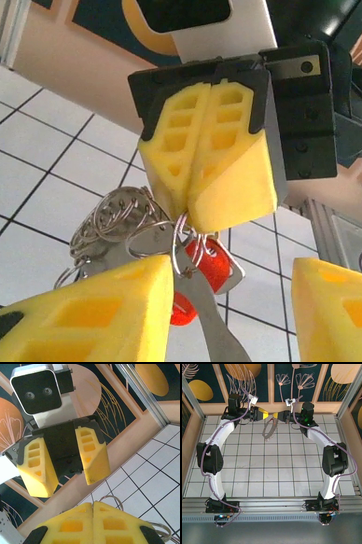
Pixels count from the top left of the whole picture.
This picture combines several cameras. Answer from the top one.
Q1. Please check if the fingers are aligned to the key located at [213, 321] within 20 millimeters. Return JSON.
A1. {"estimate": false}

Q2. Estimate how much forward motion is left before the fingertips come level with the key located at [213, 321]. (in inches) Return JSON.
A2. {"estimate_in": 0.5}

